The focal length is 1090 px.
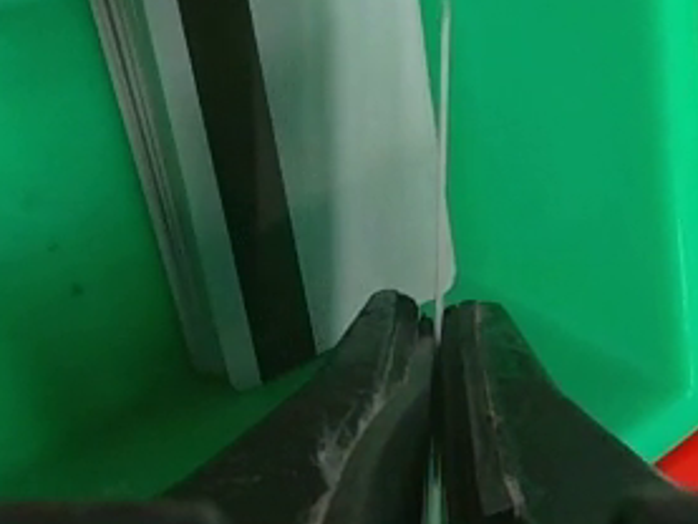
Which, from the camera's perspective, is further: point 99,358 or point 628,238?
point 99,358

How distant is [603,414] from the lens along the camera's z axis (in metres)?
0.191

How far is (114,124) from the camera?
199 mm

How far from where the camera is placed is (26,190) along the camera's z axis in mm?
195

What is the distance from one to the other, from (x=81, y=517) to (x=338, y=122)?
175mm

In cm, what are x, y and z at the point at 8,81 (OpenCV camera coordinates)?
(-5.7, -3.1, 18.7)

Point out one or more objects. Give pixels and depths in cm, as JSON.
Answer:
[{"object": "green bin", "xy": [603, 79], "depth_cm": 17.3}, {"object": "thin credit card", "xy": [444, 142], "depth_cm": 22.0}]

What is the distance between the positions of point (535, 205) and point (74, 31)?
8.8cm

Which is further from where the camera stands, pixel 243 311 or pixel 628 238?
pixel 243 311

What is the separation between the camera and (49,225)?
19.9 centimetres

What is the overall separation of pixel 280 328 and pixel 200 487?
136mm

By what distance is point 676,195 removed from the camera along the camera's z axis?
6.81 inches

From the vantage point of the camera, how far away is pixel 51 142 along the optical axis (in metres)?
0.194

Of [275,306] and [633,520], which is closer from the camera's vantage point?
[633,520]

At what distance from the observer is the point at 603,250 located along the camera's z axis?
0.192 m

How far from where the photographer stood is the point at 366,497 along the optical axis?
0.076 metres

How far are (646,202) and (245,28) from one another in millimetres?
75

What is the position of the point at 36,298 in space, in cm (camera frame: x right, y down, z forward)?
(-5.5, 0.6, 20.2)
